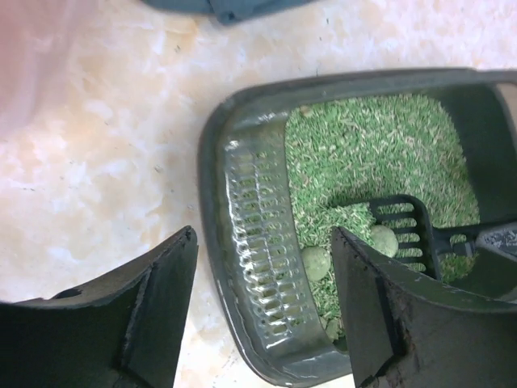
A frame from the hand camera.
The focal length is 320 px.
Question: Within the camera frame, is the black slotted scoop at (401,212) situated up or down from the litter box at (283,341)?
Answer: up

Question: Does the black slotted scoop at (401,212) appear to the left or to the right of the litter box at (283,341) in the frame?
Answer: right

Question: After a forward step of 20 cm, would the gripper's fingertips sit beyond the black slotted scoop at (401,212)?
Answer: yes

